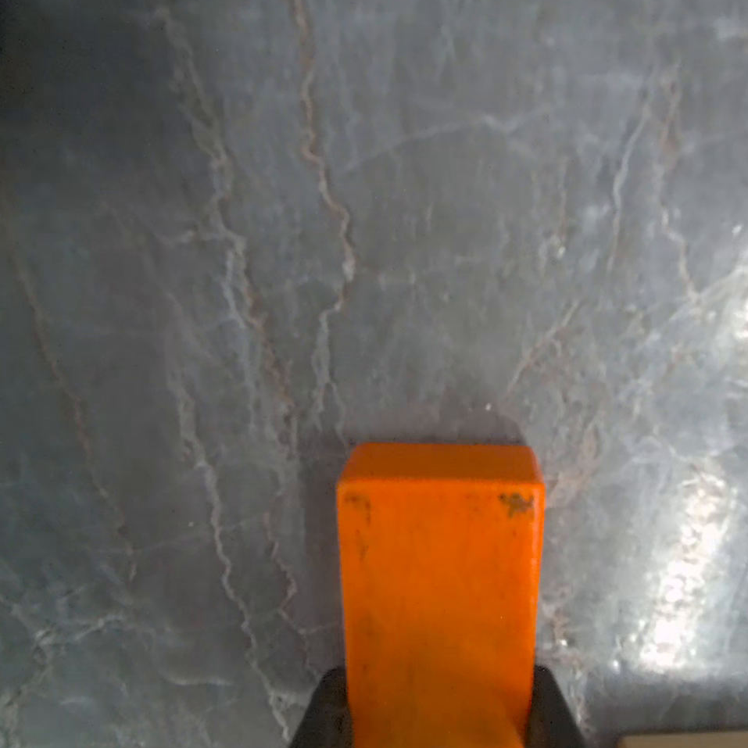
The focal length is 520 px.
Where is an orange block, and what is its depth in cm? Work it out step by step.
Location: (438, 510)
Opposite edges: (348, 669), (532, 669)
Size in pixels = 532 − 348 = 184 px
True size ≈ 2.8 cm
Distance from the camera = focal length × true size / size in pixels = 520 × 2.8 / 184 = 7.9 cm
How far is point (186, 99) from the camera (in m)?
0.073
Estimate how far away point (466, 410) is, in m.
0.085
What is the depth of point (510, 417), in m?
0.085
